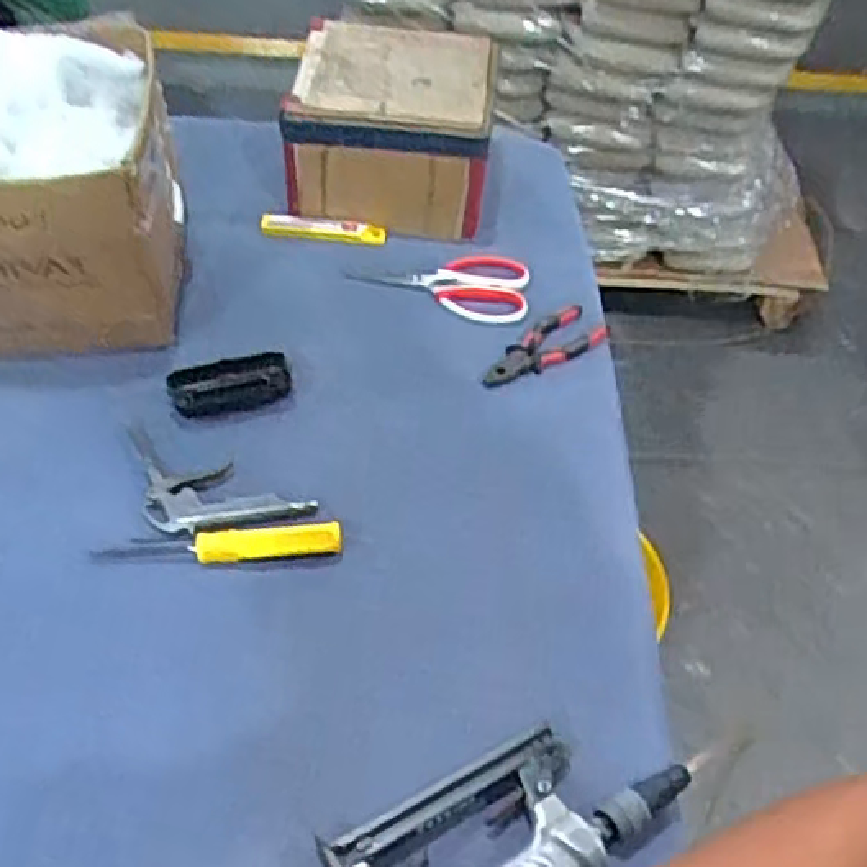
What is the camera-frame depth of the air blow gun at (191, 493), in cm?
79.8
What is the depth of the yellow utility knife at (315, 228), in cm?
106.0
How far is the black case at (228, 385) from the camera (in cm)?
88.8
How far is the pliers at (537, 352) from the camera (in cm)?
95.1
